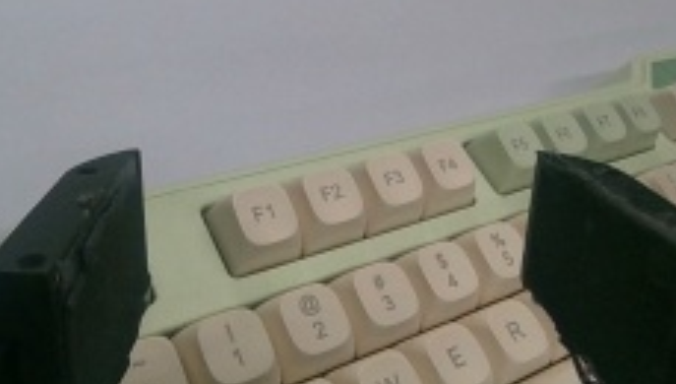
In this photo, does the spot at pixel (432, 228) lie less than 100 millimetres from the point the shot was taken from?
no
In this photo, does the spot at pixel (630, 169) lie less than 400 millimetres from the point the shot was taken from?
yes
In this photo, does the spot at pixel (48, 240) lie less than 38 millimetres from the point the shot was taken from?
no
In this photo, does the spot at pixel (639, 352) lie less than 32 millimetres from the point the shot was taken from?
no
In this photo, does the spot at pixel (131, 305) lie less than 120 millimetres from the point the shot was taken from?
yes
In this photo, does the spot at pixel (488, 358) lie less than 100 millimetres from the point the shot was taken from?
no
